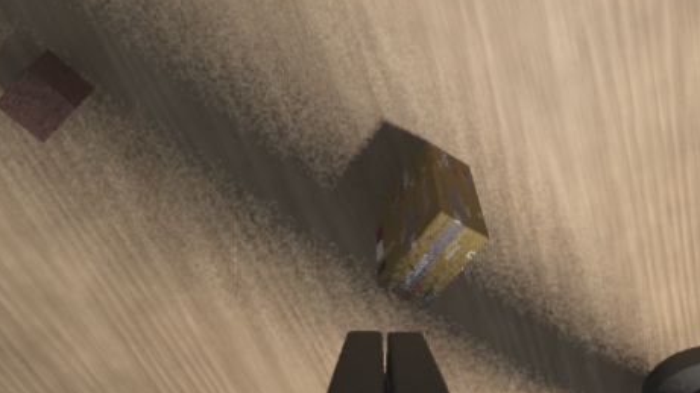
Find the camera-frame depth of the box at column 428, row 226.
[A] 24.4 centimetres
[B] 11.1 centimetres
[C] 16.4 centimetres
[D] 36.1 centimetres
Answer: D
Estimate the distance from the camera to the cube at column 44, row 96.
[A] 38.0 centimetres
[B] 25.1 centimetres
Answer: A
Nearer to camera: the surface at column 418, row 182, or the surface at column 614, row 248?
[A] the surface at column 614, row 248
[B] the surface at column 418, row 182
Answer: B
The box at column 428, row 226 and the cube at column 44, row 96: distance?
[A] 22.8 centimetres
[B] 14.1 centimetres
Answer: A
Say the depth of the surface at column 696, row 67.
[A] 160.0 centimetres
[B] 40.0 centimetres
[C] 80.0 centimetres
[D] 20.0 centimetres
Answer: B
